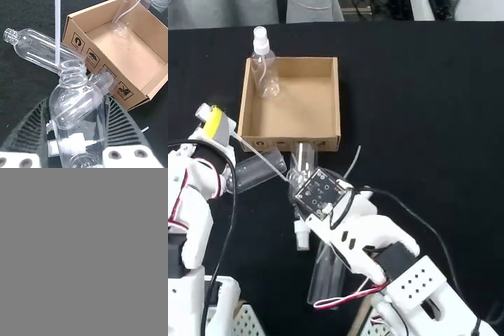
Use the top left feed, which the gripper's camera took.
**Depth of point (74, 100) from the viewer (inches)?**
4.4 inches

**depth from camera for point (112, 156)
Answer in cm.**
7.9 centimeters

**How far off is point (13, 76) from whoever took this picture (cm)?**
20.8 centimeters

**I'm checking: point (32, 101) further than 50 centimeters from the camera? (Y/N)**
N

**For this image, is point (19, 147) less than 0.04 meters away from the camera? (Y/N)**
N

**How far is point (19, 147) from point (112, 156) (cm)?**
4.8 centimeters

